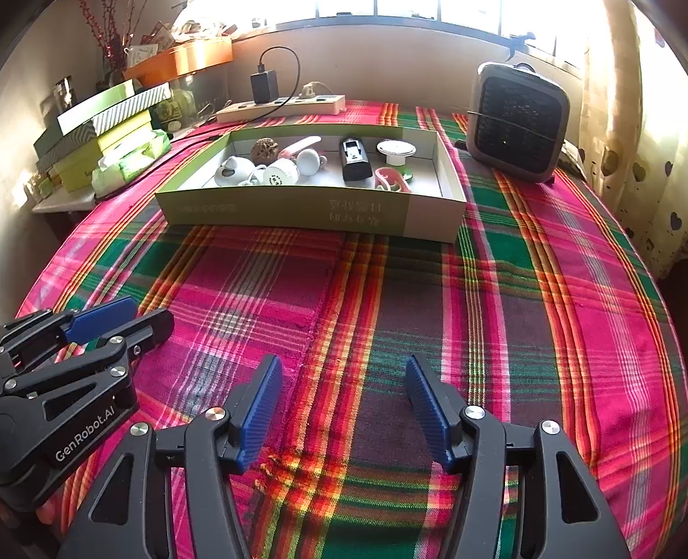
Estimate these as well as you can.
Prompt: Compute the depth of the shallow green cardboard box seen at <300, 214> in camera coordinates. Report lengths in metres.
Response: I'd estimate 0.181 metres.

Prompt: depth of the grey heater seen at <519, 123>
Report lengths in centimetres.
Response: It's roughly 21.4 centimetres from the lens.

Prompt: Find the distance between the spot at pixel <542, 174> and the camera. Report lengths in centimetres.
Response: It's 23.4 centimetres away.

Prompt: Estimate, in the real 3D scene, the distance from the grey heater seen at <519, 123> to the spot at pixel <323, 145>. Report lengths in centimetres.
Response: I'd say 22.2 centimetres.

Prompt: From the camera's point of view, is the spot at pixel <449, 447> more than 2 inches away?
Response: yes

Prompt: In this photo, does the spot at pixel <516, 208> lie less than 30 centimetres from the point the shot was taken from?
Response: yes

